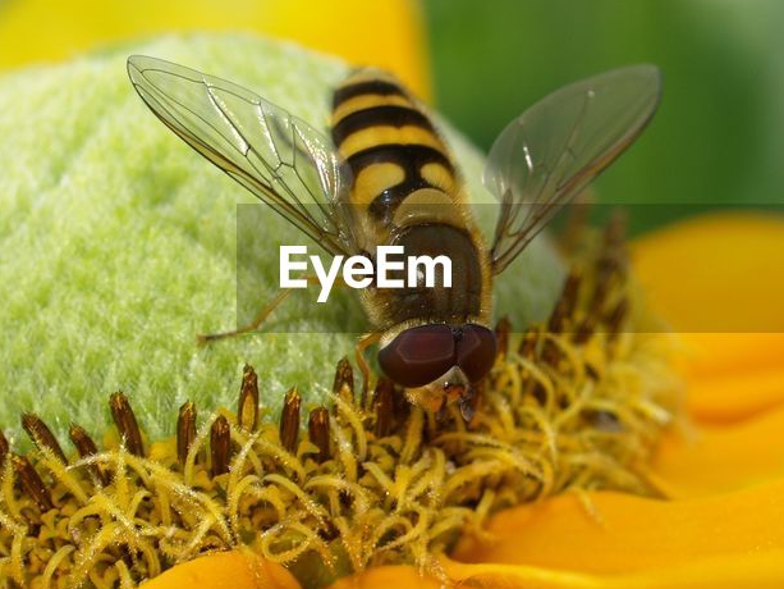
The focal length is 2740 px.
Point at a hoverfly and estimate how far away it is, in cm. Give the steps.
Position in the image: (409, 193)
Edge pixels: (143, 100), (546, 223)
Apparent span = √((546 − 143)² + (223 − 100)²) = 421 px
Physical span ≈ 1.3 cm
Depth = focal length × physical span ÷ apparent span = 2740 × 1.3 ÷ 421 = 8.5 cm
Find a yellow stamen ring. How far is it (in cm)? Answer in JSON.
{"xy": [173, 485], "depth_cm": 8.0}
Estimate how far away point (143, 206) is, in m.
0.09
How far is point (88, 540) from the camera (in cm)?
8.1
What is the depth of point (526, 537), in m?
0.08
